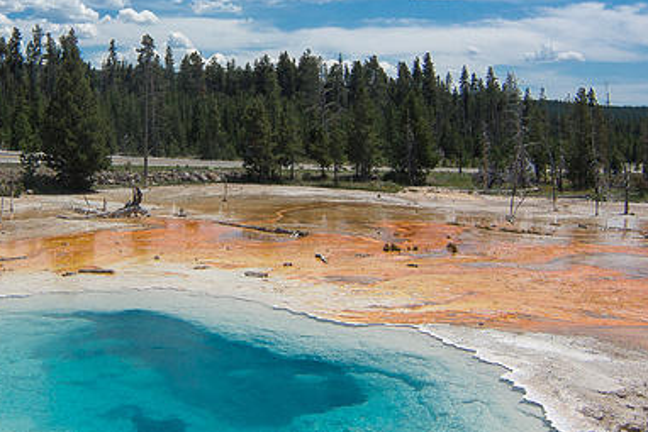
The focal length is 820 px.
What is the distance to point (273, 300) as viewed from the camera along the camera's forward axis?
70.4 feet

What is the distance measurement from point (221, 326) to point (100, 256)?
1101 centimetres

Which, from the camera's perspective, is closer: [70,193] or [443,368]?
[443,368]

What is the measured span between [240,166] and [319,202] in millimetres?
24342

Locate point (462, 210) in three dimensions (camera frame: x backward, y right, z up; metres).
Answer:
(-54.42, 9.24, 0.37)

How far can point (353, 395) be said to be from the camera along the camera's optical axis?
14.8 metres

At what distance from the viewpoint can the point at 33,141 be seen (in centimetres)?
6072

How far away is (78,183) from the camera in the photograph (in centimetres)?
5662

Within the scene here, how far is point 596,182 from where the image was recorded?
67.0 metres

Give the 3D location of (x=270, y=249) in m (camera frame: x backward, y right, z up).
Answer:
(-31.62, -2.03, -1.28)

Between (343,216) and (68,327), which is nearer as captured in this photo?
(68,327)

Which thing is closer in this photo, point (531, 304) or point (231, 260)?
point (531, 304)

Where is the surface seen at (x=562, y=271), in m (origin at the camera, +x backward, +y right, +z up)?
(-28.21, 8.25, -1.92)

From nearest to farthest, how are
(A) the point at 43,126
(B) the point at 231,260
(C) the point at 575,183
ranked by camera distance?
1. (B) the point at 231,260
2. (A) the point at 43,126
3. (C) the point at 575,183

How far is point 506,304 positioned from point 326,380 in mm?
7563

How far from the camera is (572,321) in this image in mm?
19441

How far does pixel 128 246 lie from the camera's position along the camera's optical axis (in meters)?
31.7

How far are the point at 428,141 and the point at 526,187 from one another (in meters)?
11.9

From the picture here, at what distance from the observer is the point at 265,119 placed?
70.6m

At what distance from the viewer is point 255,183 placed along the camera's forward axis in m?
70.1

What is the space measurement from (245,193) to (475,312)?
1684 inches

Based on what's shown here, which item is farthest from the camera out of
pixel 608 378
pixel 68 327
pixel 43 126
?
pixel 43 126

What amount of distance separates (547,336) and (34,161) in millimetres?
47526
